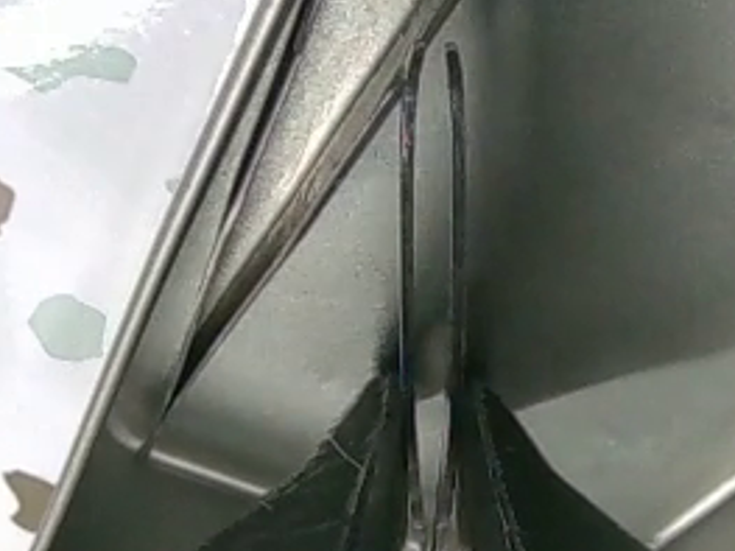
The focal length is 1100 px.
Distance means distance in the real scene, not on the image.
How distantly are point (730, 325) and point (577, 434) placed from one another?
30mm

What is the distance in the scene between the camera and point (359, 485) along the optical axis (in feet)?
0.344

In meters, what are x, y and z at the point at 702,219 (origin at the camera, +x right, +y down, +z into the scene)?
(0.037, -0.006, 0.120)

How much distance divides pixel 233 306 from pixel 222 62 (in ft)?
0.120

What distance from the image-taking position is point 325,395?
0.501 ft

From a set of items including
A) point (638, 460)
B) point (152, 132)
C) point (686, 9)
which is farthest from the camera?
point (638, 460)

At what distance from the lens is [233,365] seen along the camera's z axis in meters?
0.150

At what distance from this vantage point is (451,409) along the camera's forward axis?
0.148 m

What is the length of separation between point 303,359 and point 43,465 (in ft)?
0.185

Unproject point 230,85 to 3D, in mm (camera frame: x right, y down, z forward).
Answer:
(-14, -20, 116)

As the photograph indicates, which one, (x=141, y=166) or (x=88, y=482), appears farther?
(x=88, y=482)

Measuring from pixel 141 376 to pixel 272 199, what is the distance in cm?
4.3

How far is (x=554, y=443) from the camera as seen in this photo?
0.502 feet

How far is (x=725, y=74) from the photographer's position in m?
0.106

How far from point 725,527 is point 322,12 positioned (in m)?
0.094

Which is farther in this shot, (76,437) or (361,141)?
(76,437)

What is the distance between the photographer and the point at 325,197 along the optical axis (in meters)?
0.125

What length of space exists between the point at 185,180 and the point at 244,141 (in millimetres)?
10

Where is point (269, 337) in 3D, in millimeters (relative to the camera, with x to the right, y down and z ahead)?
(-13, 8, 144)

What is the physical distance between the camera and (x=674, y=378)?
14.0 cm

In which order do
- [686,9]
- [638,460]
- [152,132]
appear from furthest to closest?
[638,460] → [152,132] → [686,9]

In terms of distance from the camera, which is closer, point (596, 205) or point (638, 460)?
point (596, 205)

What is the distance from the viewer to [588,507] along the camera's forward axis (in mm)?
97
